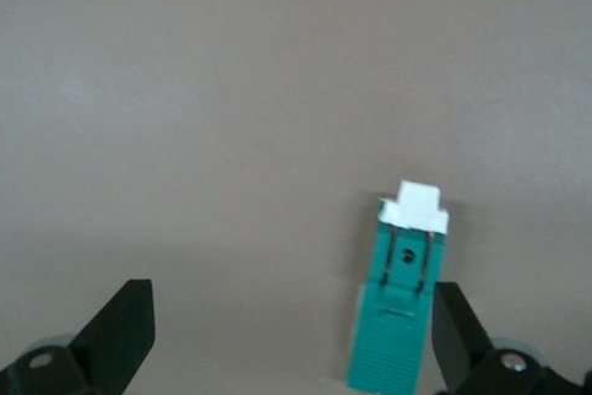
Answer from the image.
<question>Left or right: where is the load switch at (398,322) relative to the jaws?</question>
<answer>Right, that's it.</answer>
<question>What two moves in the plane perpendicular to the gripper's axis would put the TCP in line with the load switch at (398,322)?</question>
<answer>Go 5.8 centimeters to the right and 6.9 centimeters down.</answer>
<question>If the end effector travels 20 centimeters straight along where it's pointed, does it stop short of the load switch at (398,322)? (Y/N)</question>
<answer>N</answer>
